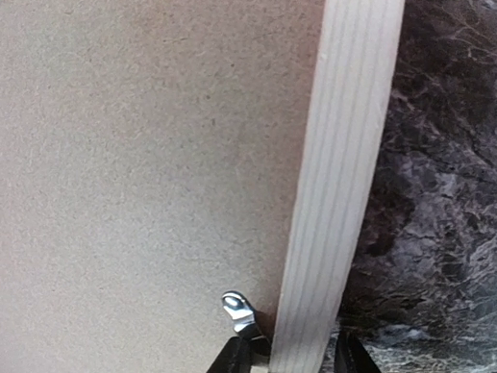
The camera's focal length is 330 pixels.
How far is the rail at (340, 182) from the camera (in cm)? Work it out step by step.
Real span ≈ 1.6 cm
Edge pixels: (299, 176), (370, 187)
Apparent span = √((370 - 299)² + (187 - 176)²) = 72 px
Distance from the camera = focal length · real span / apparent span = 330 · 1.6 / 72 = 7.3 cm
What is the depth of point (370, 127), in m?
0.070
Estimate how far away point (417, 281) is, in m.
0.088
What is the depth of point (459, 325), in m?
0.089
